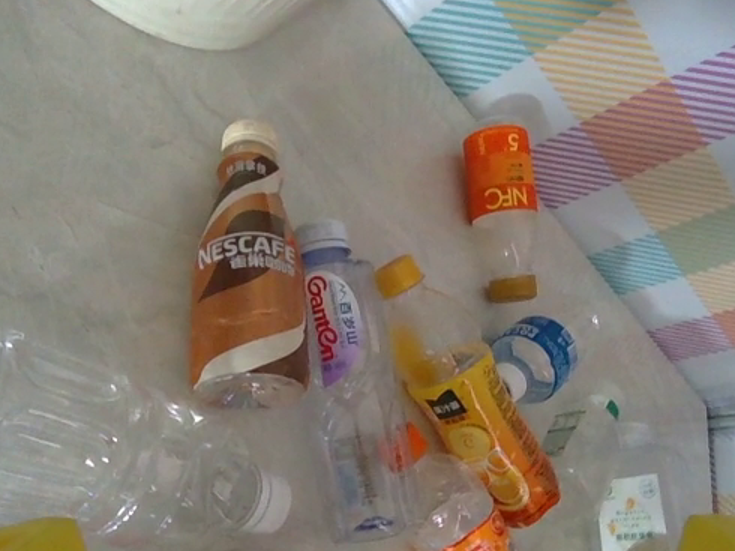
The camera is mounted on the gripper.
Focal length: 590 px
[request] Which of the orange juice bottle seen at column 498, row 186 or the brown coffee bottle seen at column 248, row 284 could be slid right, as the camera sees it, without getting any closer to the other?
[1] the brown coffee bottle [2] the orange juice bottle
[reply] [2]
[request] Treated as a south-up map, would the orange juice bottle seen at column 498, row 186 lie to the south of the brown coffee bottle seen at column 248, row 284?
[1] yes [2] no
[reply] [1]
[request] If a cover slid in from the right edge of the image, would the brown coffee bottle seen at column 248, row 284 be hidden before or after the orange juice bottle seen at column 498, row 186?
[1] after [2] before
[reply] [1]
